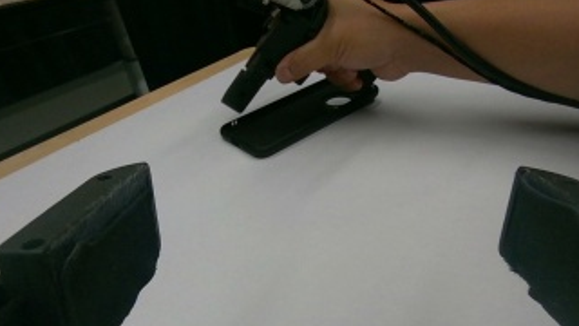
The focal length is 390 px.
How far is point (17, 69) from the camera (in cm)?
170.9
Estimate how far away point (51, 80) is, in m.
1.818
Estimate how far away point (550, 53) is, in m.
0.289
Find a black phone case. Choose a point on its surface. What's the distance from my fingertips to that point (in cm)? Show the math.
Where the fingertips would meet: pixel (336, 206), depth ≈ 11.2 cm
Black phone case: pixel (295, 118), depth ≈ 40.9 cm
Forward = object depth - fingertip depth = 40.9 - 11.2 = 29.7 cm
Right of the fingertips ≈ -1.6 cm
Down from the fingertips ≈ -8.6 cm
Distance = √(forward² + right² + down²) = √(29.7² + (-1.6)² + (-8.6)²) = 31.0 cm
